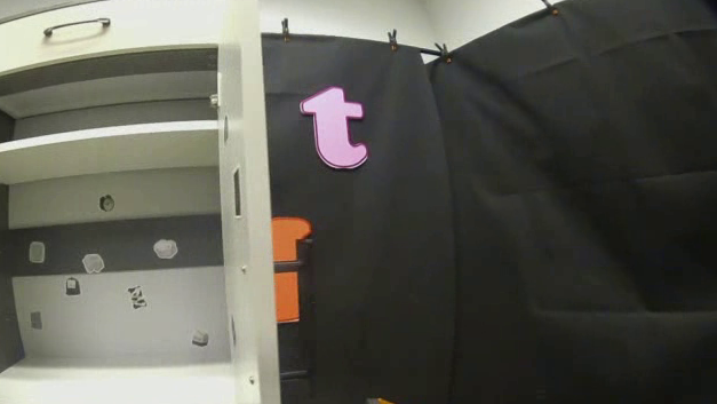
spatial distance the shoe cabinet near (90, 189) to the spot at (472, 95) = 116.2 centimeters
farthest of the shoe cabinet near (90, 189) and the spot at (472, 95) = The spot at (472, 95)
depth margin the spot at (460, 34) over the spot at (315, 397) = 65.5 centimeters
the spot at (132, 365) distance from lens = 54.4 centimeters
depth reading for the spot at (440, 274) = 112.6 centimeters
